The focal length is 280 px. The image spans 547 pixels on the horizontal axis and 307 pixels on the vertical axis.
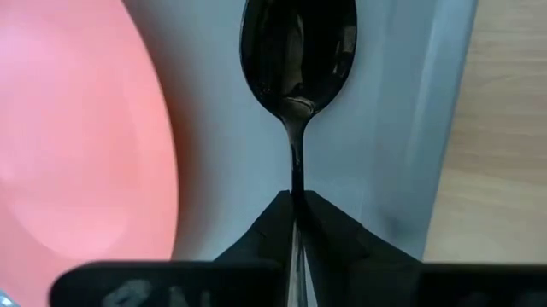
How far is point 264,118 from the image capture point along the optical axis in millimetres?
115

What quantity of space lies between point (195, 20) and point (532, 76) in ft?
0.405

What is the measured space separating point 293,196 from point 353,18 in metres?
0.063

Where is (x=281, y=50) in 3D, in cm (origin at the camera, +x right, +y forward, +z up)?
(0.3, 9.6, 3.6)

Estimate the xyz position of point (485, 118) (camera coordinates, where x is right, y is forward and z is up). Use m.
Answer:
(0.070, 0.091, 0.012)

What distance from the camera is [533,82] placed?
3.40 inches

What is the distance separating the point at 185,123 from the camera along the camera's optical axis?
0.133 metres

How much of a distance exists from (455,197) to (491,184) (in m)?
0.012

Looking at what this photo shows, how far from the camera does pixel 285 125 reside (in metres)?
0.100

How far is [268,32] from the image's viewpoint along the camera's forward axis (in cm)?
9.6

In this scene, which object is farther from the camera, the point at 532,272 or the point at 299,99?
the point at 299,99

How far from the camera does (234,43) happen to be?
0.114 meters

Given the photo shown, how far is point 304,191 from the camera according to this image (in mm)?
101

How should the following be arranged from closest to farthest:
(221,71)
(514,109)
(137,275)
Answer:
(137,275)
(514,109)
(221,71)

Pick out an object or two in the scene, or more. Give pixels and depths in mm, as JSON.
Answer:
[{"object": "dark spoon", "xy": [298, 51], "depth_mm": 96}]

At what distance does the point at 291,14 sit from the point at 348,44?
0.072ft

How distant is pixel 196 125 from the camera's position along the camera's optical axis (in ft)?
0.430

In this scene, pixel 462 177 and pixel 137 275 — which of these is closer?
pixel 137 275
